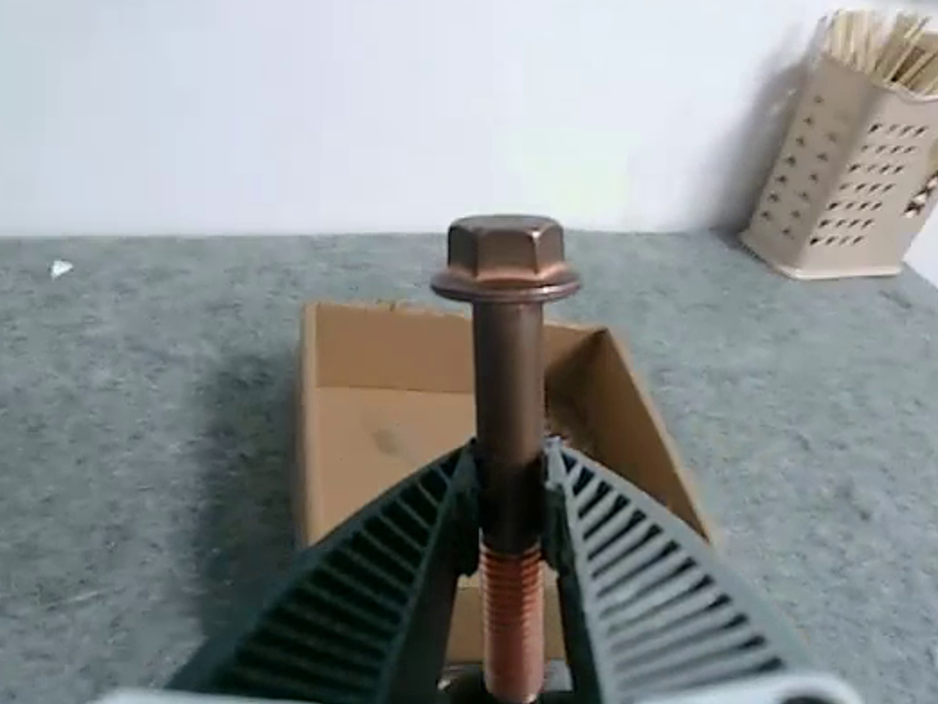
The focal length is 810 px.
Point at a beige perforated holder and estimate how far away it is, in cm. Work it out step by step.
Pixel: (857, 170)
Opposite edges: (809, 278), (904, 90)
Span in pixels = sqrt((904 - 809)^2 + (278 - 90)^2) = 211 px
Physical span: about 15.5 cm
Depth = focal length * physical span / span in pixels = 810 * 15.5 / 211 = 59.5 cm
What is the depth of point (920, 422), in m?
0.522
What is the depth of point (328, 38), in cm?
43.9
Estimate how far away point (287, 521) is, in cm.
32.6
